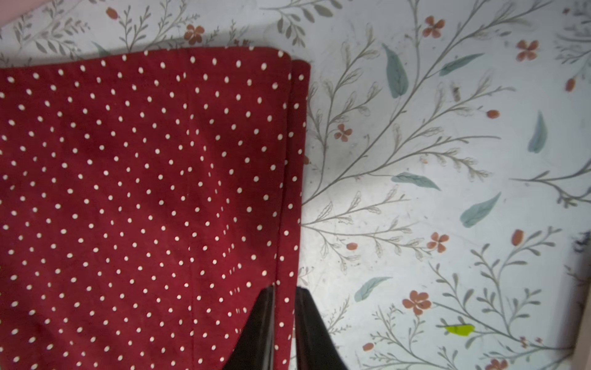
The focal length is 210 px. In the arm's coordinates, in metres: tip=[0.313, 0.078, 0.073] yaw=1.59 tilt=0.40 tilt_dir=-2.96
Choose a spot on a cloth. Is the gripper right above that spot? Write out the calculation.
Cloth: pixel (152, 147)
Spot straight below the gripper: (294, 246)
Error right in the image: about -0.114 m
Error up in the image: about 0.070 m
Image right, in the arm's axes = (cos(yaw), sin(yaw)) = (cos(1.59), sin(1.59)) = (-0.019, 1.000)
Image up, in the arm's axes = (-sin(yaw), cos(yaw)) = (-1.000, -0.019)
Move = error right * image right + error up * image up = -0.114 * (-0.019, 1.000) + 0.070 * (-1.000, -0.019) = (-0.068, -0.115) m
Target = tip + move = (0.313, 0.078) + (-0.068, -0.115) = (0.245, -0.037) m
Distance to move = sqrt((-0.068)^2 + (-0.115)^2) = 0.134 m
Lined up (within 0.02 m)? 0.134 >= 0.02, so no
